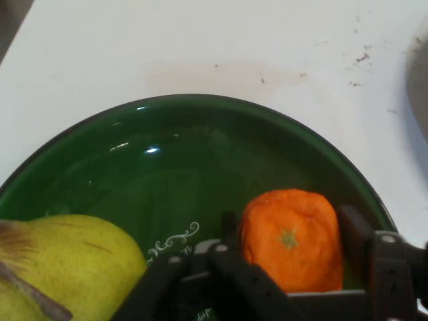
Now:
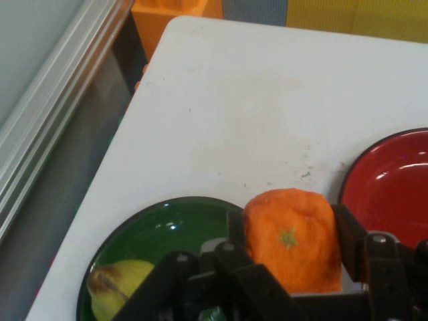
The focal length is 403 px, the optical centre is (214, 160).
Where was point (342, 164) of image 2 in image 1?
[417, 39]
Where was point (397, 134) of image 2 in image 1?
out of view
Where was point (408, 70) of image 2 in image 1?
out of view
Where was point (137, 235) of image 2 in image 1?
[72, 168]
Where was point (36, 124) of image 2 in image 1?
out of view
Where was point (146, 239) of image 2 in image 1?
[90, 176]
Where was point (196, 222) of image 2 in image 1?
[184, 141]
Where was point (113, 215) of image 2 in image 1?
[24, 141]
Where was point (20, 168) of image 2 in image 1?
out of view
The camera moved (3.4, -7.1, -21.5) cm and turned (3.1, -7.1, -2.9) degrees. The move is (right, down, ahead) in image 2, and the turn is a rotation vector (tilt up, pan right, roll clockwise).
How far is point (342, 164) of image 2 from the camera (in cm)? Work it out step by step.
Same point in image 1: (417, 39)
Lens distortion: small
Corrected for the turn = (417, 39) rotated by (-3.1, 7.1, 2.9) degrees = (486, 67)
Parallax in x = 486 - 342 = 144 px
Pixels from centre = 486 - 214 = 272 px
Depth = (focal length × move right - pixels from centre × move ahead) / parallax = (403 × 3.4 - 272 × (-21.5)) / 144 = (1370.2 - (-5848)) / 144 = 7218.2 / 144 = 50.1 cm
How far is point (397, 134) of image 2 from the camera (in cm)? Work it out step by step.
Same point in image 1: out of view, so can't triangulate
Depth ≈ 47.5 cm
